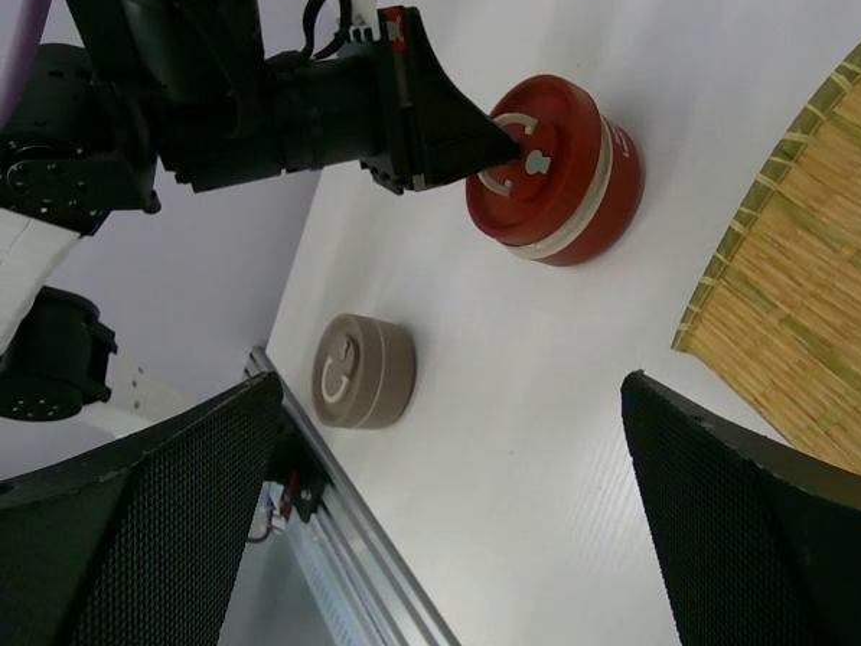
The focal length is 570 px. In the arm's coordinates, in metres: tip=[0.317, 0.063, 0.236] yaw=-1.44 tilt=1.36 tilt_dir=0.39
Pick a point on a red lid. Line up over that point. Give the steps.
Red lid: at (553, 118)
Spot straight below the gripper: (794, 447)
Gap right in the picture ~ -0.076 m
Gap up in the picture ~ 0.210 m
Picture right, in the arm's axes = (cos(yaw), sin(yaw)) = (cos(-1.44), sin(-1.44)) = (0.130, -0.991)
Picture up, in the arm's axes = (-sin(yaw), cos(yaw)) = (0.991, 0.130)
Move = gap right * picture right + gap up * picture up = -0.076 * (0.130, -0.991) + 0.210 * (0.991, 0.130) = (0.198, 0.103) m
Goal = tip + move = (0.317, 0.063) + (0.198, 0.103) = (0.515, 0.166) m
Distance to move = sqrt(0.198**2 + 0.103**2) = 0.223 m
Lined up to begin with (within 0.02 m)? 0.223 >= 0.02, so no
